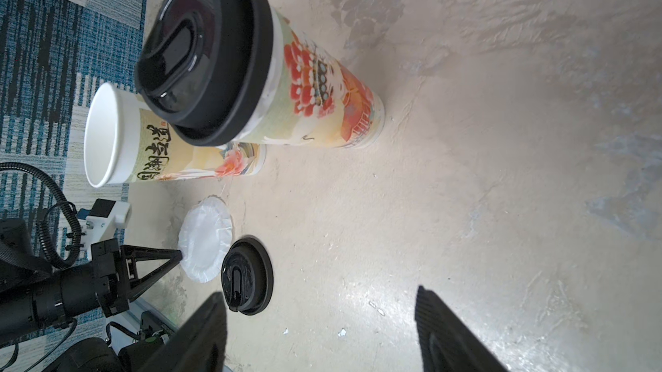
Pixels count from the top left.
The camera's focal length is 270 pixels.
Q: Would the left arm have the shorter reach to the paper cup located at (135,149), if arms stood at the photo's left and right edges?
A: Yes.
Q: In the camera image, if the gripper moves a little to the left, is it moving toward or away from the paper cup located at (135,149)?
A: Toward.
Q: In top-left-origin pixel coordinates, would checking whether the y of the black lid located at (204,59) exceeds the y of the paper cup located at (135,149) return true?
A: No.
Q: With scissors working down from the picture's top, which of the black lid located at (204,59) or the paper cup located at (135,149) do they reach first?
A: The black lid.
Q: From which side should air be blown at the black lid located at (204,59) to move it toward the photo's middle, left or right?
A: Left.
